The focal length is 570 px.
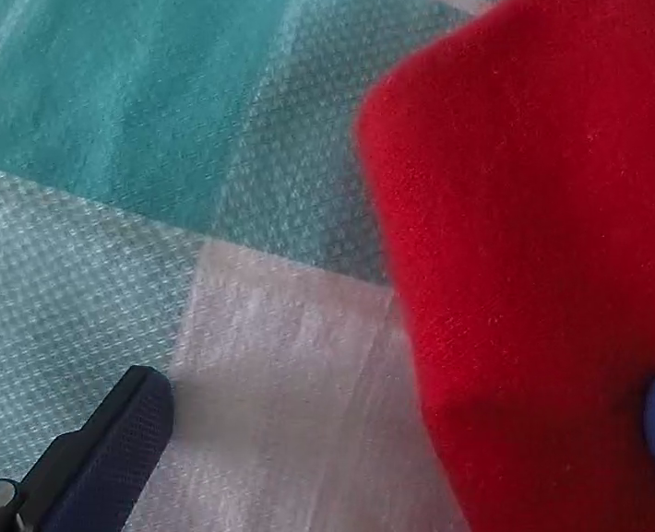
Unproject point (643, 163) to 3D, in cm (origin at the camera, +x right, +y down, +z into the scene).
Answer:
(6.3, -2.0, 10.1)

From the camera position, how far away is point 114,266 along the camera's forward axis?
0.11 meters

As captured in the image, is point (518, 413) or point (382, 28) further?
point (382, 28)

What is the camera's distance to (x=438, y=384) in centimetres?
10.1

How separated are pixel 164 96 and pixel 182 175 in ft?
0.06

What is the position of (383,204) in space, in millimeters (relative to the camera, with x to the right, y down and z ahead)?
(11, -12, 109)

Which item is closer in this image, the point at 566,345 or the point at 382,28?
the point at 566,345

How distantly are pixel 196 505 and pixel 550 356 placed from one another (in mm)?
75

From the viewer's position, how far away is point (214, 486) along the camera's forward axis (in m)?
0.11

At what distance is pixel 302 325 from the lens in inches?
4.47

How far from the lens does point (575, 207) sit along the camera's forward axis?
0.334 feet

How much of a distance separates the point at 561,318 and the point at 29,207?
112mm

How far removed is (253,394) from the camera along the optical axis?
0.11 metres

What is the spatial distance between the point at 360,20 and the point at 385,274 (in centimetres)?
5.9

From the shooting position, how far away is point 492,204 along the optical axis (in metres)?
0.10

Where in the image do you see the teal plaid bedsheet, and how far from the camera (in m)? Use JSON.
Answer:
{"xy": [44, 15], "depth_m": 0.121}

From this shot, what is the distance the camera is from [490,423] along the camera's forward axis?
0.319ft
